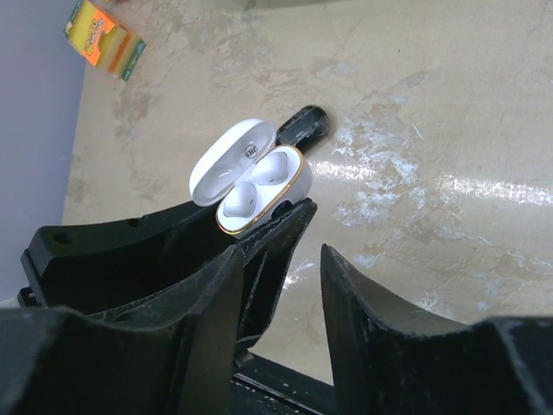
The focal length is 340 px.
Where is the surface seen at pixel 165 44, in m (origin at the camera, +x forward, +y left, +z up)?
(0.509, 0.178, 0.254)

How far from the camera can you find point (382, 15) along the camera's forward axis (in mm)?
359

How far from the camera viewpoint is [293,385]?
383 mm

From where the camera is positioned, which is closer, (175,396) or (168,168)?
(175,396)

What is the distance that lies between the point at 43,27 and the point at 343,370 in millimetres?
718

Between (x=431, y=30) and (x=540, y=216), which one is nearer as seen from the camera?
(x=540, y=216)

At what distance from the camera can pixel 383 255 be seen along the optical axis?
13.59 inches

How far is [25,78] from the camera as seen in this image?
549 millimetres

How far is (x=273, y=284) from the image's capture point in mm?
185

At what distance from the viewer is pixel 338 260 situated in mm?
120

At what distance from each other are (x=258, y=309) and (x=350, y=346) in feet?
0.332

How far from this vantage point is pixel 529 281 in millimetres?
288

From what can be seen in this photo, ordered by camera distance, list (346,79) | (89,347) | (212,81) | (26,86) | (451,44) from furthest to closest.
1. (26,86)
2. (212,81)
3. (346,79)
4. (451,44)
5. (89,347)

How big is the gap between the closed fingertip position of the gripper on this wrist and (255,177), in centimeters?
3.9

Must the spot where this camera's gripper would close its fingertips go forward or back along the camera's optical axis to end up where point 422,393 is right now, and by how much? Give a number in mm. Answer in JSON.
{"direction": "back", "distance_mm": 99}

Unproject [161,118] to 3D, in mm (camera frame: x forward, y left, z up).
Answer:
(503, 182, 140)

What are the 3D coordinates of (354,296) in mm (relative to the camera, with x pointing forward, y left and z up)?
(88, -19, -22)

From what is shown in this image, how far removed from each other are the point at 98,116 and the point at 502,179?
0.595 meters

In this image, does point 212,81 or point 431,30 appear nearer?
point 431,30

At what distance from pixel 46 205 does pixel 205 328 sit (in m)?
0.657

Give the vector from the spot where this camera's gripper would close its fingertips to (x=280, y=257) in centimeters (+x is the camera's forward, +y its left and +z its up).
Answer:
(3.3, 0.0, -0.6)

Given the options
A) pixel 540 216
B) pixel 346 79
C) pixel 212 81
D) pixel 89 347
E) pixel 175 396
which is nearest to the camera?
pixel 89 347

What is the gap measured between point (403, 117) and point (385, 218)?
0.104 meters

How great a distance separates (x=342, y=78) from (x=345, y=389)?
1.138ft

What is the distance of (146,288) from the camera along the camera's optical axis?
165 mm

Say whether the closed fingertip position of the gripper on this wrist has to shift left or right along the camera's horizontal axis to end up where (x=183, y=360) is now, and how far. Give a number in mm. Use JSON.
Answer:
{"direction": "left", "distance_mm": 18}

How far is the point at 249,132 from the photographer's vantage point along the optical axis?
15.7 centimetres
